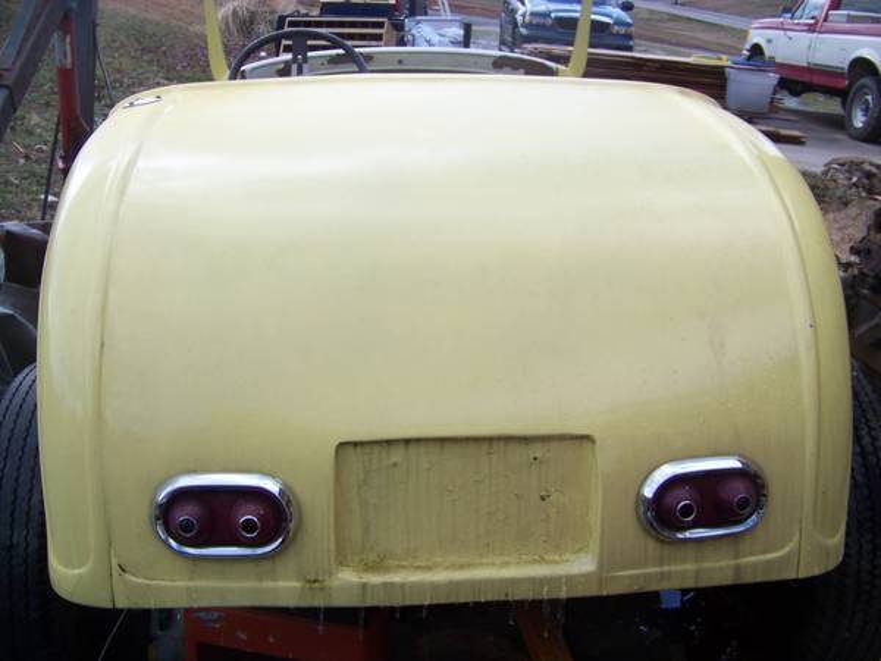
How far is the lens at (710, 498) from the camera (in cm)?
125.0
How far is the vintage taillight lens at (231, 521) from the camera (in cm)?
120.5
